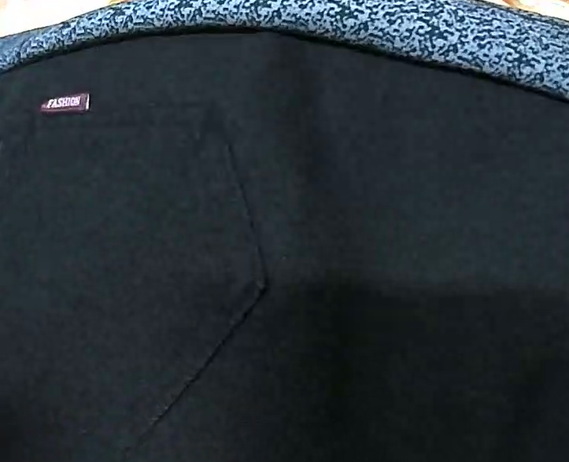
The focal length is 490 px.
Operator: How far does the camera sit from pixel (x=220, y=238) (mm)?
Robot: Approximately 123 millimetres.
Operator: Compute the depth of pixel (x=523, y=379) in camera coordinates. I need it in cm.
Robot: Roughly 9.6 centimetres.
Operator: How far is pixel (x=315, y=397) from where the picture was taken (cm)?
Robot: Maybe 10.5 centimetres.
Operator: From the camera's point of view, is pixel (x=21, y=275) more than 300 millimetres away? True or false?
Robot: False.
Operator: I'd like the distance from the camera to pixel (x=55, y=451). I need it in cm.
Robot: About 11.6 centimetres.
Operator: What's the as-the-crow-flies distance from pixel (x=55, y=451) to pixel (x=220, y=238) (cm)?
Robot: It's about 7.6 centimetres.
